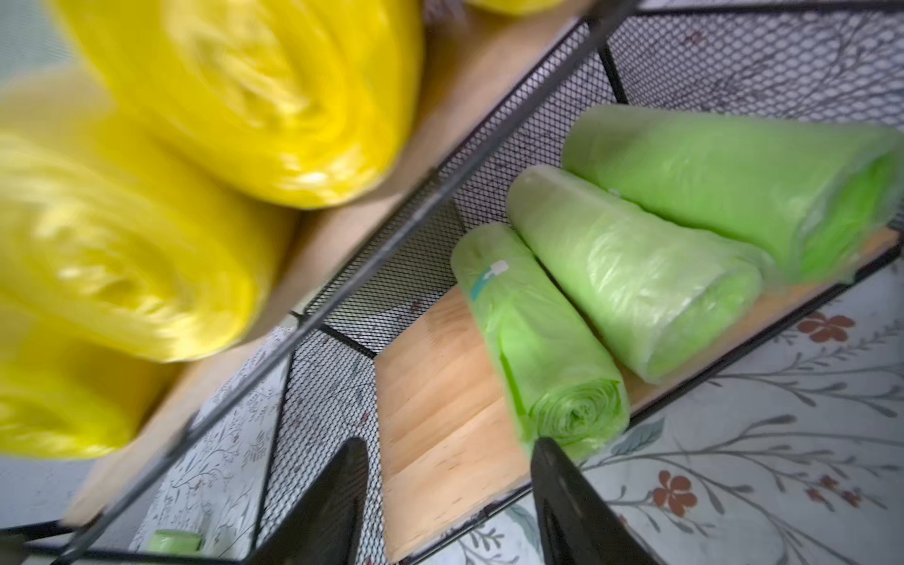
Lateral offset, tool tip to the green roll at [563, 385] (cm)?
Right by 4.4 centimetres.
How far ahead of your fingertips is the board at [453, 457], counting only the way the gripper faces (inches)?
2.6 inches.
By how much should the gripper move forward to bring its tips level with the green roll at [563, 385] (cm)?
3.0 centimetres.
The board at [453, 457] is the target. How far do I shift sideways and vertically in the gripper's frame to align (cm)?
Right by 0.2 centimetres, down by 9.5 centimetres.
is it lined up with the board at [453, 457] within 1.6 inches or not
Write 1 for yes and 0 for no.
0
